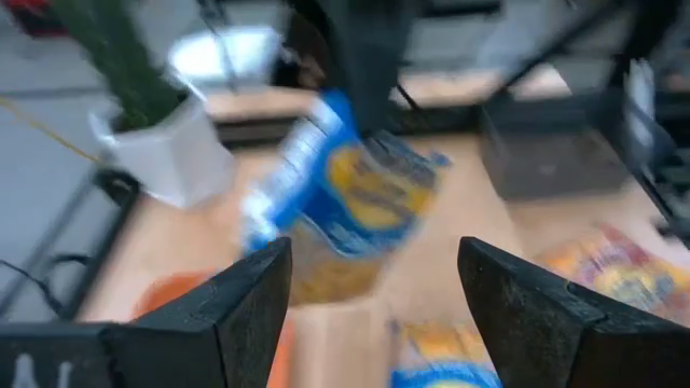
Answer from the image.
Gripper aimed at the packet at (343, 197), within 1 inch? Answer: yes
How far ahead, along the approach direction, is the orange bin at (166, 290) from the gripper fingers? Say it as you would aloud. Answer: eight inches
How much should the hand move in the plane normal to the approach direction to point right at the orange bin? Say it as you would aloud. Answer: eight inches left, then six inches down
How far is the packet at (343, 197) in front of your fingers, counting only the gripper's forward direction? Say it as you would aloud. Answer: two inches
